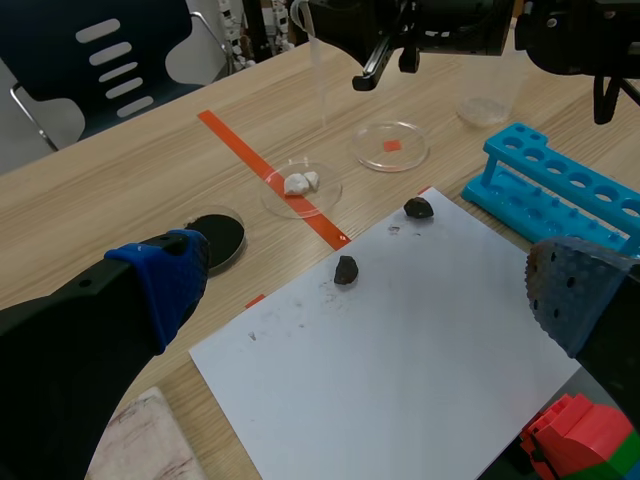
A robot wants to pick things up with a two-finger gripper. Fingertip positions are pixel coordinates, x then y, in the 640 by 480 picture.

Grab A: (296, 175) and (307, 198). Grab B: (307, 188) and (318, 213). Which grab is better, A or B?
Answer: A

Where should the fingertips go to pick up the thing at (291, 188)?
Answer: [[296, 170], [310, 203]]

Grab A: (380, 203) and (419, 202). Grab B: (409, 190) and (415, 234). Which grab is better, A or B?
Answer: B

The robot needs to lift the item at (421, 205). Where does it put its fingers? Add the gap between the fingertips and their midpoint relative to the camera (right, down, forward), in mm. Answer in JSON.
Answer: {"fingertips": [[398, 210], [438, 212]], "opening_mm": 41, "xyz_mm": [99, -37, 411]}

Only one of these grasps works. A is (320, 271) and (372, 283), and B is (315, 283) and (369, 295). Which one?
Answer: A

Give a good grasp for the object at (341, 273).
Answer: [[326, 268], [368, 278]]

